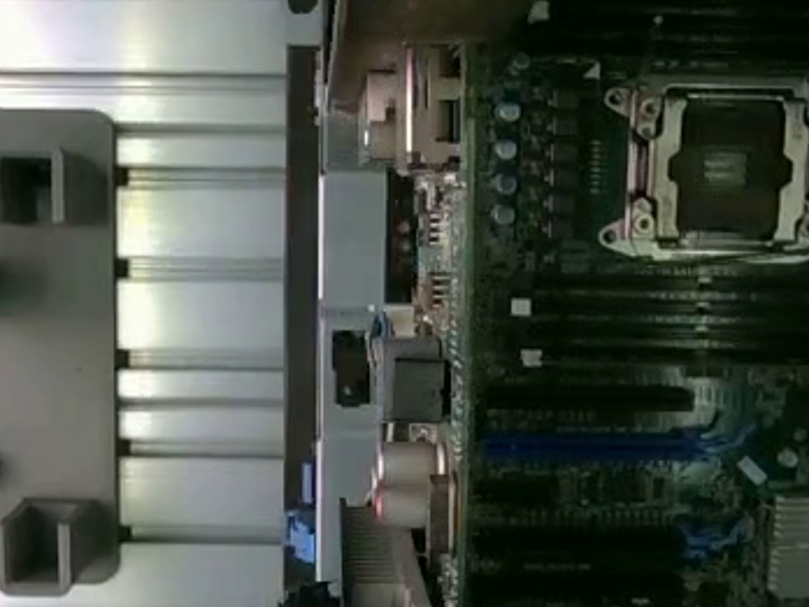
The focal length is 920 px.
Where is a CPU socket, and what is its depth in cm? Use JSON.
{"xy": [733, 152], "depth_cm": 37.2}
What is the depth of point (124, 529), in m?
0.41
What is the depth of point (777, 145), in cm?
37.2
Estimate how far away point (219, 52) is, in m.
0.39
